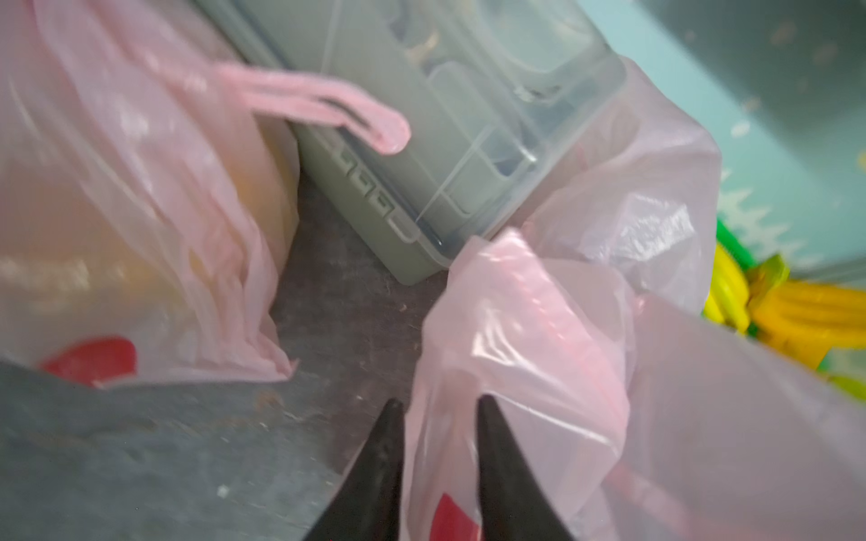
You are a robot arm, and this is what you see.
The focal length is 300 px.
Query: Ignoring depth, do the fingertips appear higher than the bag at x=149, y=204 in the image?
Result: No
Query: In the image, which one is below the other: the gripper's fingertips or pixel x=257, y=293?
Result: The gripper's fingertips
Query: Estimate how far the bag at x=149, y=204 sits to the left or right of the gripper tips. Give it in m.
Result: Left: 0.123 meters
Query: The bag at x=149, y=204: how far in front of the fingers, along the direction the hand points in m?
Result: 0.063 meters
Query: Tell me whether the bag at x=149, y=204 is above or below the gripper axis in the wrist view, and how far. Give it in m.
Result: Up: 0.051 meters
